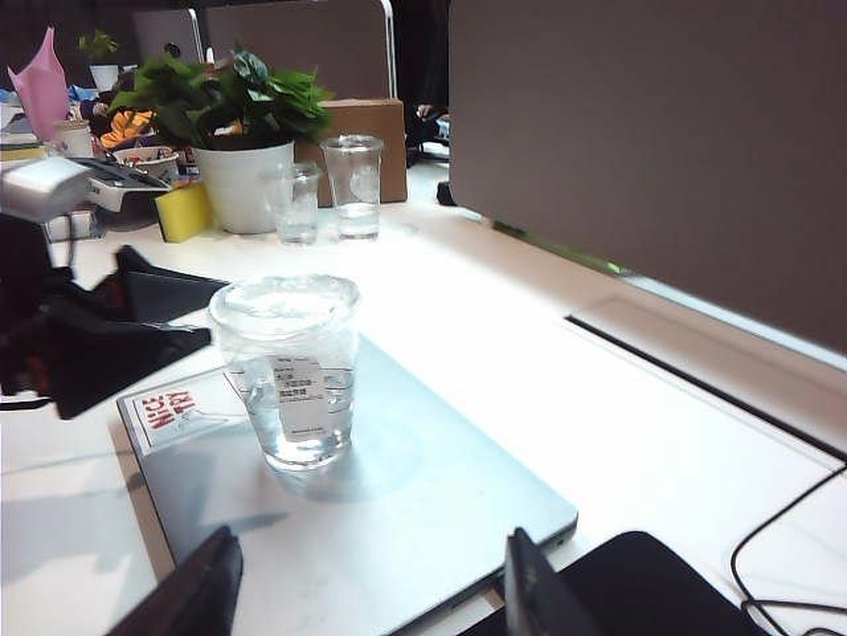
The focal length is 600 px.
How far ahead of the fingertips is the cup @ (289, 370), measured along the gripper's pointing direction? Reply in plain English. The approach-axis offset between the TCP and the cup @ (289, 370) is 242 millimeters.
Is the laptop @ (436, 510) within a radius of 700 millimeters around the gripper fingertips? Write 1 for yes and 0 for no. 1
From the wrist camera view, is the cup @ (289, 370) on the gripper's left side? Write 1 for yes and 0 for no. 1
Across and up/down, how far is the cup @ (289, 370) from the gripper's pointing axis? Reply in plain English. Aligning the claw with the cup @ (289, 370) in the gripper's frame takes 86 millimeters to the left and 146 millimeters down.
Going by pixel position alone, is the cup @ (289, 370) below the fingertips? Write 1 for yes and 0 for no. 0.
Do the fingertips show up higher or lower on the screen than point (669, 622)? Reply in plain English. In the photo, the fingertips appear higher than point (669, 622).
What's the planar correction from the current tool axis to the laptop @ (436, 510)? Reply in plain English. The alignment correction needed for the laptop @ (436, 510) in gripper coordinates is 8 millimeters to the right and 230 millimeters down.
